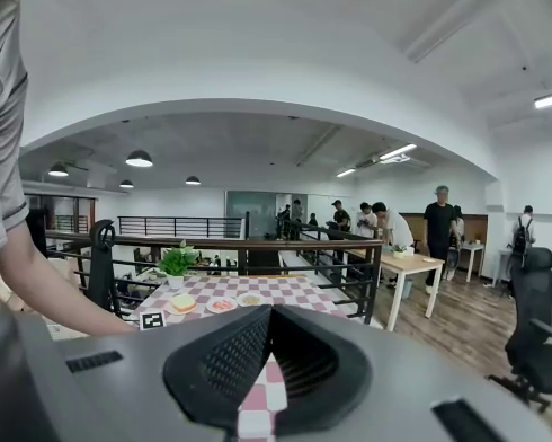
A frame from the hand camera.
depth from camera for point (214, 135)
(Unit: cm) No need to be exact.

From the viewpoint of this photo, point (214, 135) is 432 centimetres away.

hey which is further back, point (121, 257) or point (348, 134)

Seen from the camera, of point (121, 257) and point (348, 134) the further one is point (121, 257).

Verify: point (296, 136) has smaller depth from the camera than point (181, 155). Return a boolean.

True

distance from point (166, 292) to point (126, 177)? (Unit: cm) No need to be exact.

As the crow flies, point (166, 292) to point (126, 177) is 710 centimetres.

